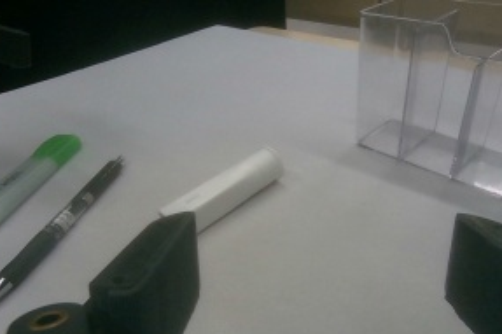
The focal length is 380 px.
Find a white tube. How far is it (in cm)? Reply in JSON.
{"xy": [224, 189], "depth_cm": 24.5}
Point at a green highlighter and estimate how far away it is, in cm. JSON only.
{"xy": [16, 184], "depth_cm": 28.1}
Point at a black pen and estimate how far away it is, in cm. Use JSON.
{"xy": [53, 231], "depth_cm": 24.3}
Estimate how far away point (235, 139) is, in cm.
34.0
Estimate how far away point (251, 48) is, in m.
0.540
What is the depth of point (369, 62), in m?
0.267
